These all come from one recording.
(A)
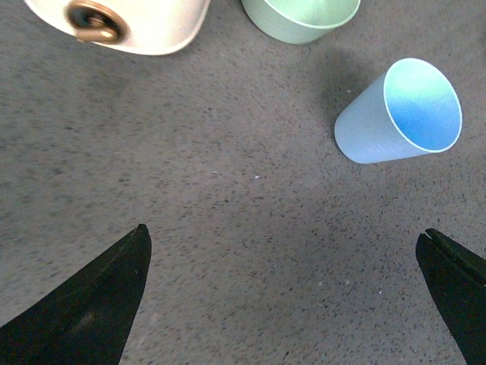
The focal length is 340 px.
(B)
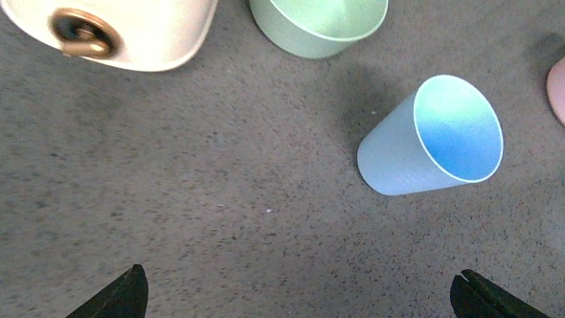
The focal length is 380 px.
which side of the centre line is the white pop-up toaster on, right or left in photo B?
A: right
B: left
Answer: B
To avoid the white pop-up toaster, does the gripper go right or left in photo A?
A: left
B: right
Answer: B
